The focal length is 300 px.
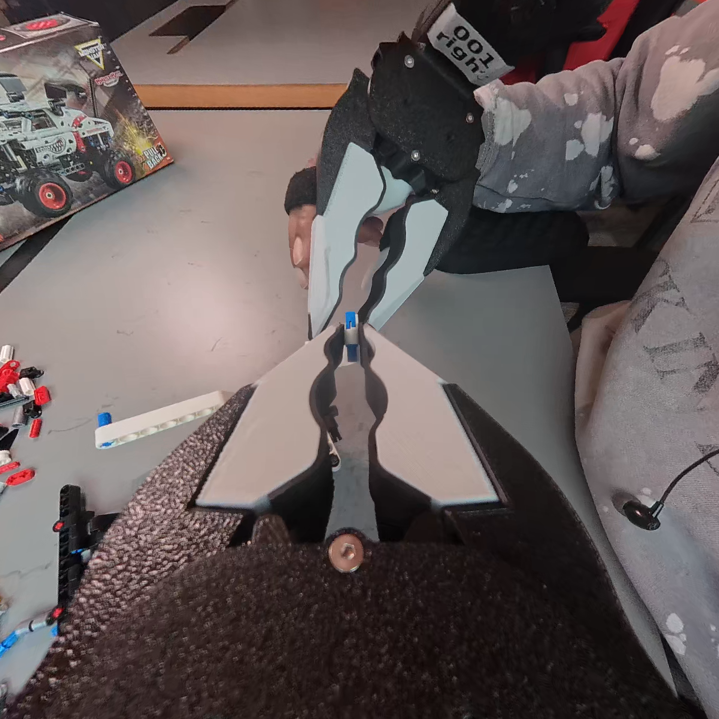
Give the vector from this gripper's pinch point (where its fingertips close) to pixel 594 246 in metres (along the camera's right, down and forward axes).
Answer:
(0.256, -0.109, 0.176)

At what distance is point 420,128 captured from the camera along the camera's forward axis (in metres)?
0.161

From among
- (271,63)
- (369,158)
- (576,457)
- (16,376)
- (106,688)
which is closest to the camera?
(106,688)

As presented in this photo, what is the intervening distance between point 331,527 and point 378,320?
0.463 feet

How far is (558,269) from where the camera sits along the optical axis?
12.33 inches

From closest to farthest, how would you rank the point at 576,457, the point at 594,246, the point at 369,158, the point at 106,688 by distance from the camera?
1. the point at 106,688
2. the point at 369,158
3. the point at 576,457
4. the point at 594,246

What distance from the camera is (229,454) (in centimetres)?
7.3

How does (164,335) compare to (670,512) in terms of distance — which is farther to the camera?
(164,335)

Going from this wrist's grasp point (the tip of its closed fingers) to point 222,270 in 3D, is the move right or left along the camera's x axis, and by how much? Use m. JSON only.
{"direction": "left", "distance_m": 0.150}

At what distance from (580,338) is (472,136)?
0.608 feet

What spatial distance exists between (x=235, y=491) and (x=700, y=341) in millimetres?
240

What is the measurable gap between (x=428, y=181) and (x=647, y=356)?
0.571ft

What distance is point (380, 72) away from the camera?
15.0cm

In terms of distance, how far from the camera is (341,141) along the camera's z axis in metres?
0.152

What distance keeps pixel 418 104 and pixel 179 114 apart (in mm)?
592

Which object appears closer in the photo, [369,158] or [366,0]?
[369,158]

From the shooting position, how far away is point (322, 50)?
1.891 ft

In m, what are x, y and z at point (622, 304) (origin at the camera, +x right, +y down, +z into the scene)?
(0.232, -0.048, 0.266)

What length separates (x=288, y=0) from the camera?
778 mm

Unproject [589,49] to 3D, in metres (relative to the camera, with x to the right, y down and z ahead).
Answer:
(0.498, -0.671, 0.653)

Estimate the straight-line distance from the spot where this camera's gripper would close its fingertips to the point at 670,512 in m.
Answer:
0.192

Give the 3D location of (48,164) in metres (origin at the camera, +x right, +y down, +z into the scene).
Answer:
(-0.360, -0.226, 0.349)

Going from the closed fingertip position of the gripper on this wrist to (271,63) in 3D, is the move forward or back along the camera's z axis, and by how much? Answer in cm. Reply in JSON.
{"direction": "forward", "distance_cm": 39.8}

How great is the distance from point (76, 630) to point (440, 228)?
19.9 centimetres

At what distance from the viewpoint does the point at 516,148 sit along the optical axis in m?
0.257

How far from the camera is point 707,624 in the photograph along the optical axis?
14.7 centimetres
